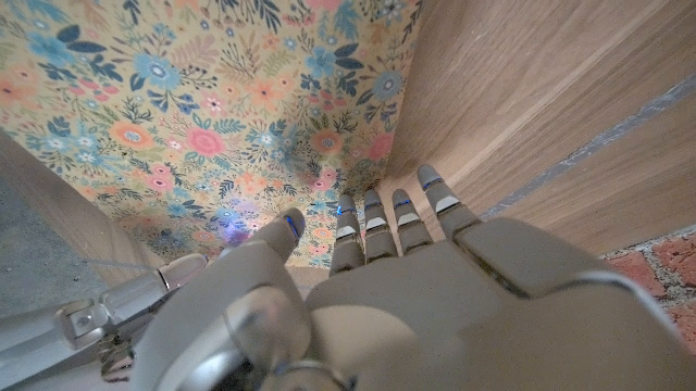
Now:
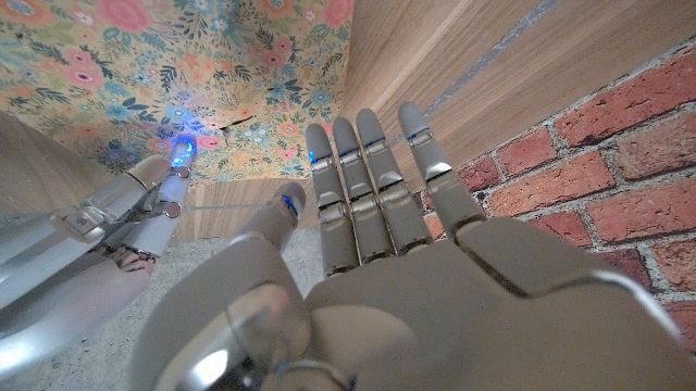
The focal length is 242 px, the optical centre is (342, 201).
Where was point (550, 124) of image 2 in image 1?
[648, 250]
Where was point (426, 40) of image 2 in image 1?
[479, 151]
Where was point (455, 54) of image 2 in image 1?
[512, 166]
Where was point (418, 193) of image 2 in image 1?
hidden
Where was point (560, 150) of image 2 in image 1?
[670, 287]
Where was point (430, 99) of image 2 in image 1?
[483, 206]
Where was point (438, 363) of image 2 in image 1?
on the gripper
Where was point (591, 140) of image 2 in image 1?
out of view
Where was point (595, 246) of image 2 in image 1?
out of view
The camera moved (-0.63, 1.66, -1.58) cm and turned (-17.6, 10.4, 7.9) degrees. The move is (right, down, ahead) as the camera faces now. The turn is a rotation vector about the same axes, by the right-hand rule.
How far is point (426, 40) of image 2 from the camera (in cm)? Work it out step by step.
Match in image 1: (479, 151)
Lens distortion: small, but non-square pixels can throw off triangulation
Estimated depth ≈ 21.4 cm
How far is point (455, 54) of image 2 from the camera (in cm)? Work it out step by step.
Match in image 1: (512, 166)
Lens distortion: small, but non-square pixels can throw off triangulation
Estimated depth ≈ 23.7 cm
